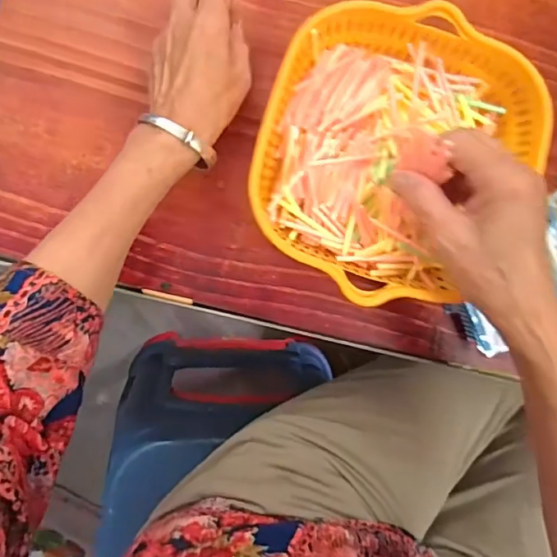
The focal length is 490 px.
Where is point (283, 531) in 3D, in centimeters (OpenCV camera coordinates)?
(0.1, 18.6, 38.5)

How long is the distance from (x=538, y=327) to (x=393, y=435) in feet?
0.67

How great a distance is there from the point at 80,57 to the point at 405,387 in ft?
1.30

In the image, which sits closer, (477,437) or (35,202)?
(35,202)

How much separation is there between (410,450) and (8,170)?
0.42 m

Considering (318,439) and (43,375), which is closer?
(43,375)

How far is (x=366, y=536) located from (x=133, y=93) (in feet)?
1.32

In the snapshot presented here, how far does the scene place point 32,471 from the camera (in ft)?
0.96

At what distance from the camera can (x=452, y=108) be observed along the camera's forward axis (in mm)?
364

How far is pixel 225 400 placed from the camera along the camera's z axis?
70.5cm

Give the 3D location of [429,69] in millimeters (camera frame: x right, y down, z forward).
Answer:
(112, -160, 366)

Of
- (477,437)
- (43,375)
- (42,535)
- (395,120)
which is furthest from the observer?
(42,535)

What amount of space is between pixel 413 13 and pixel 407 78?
1.78 inches

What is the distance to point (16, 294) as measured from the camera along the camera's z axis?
27.8 cm

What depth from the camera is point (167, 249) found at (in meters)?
0.40

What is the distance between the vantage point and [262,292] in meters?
0.41

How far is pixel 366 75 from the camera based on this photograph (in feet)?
1.22

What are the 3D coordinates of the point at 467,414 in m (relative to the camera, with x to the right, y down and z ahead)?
(0.179, 0.127, 0.495)

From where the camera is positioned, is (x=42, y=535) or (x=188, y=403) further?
(x=42, y=535)

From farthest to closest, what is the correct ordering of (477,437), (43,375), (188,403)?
(188,403)
(477,437)
(43,375)

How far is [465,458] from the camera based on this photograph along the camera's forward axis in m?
0.50

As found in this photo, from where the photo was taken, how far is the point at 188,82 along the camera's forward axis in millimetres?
321
